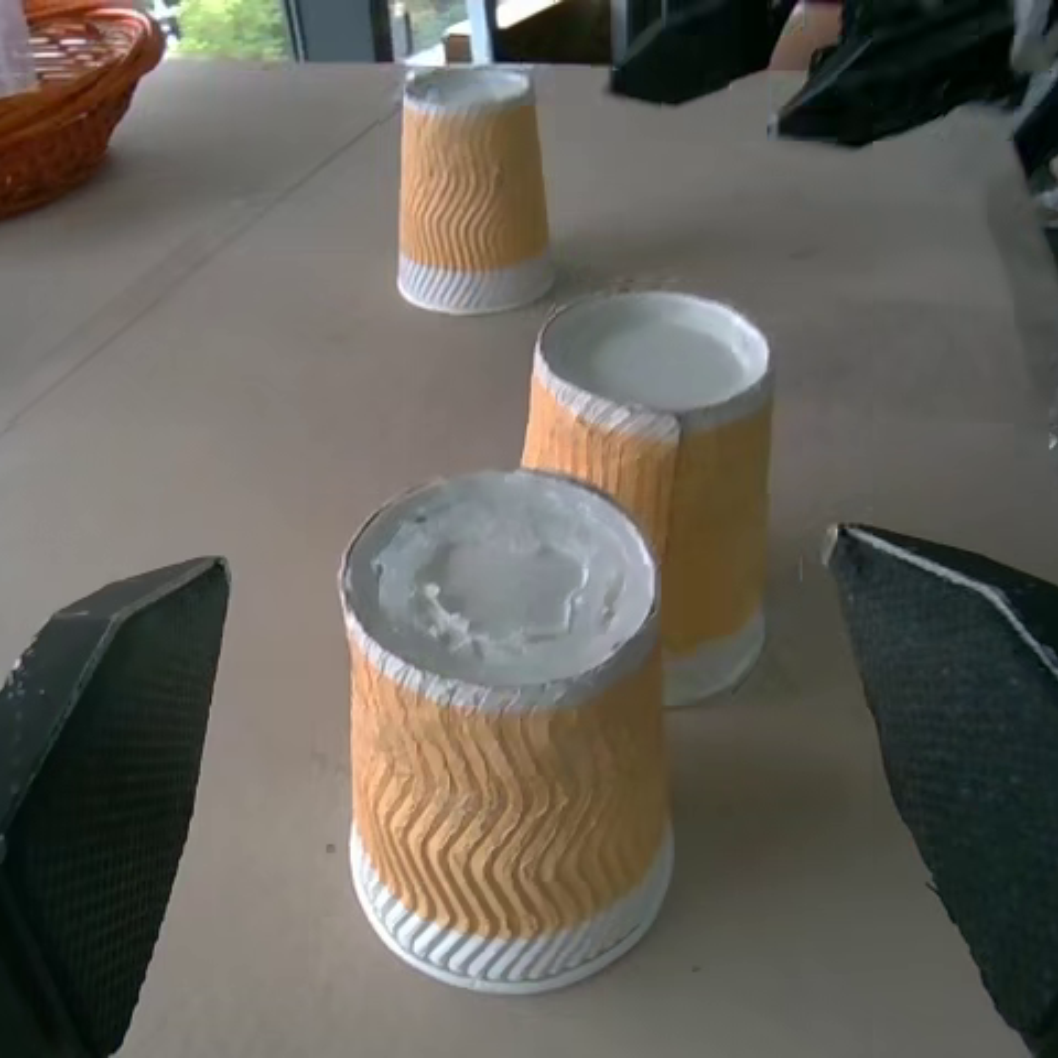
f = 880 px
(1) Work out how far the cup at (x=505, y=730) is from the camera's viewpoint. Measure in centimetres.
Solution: 13.8 centimetres
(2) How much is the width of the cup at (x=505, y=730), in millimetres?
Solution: 57 millimetres
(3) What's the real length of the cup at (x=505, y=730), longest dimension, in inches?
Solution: 4.0 inches
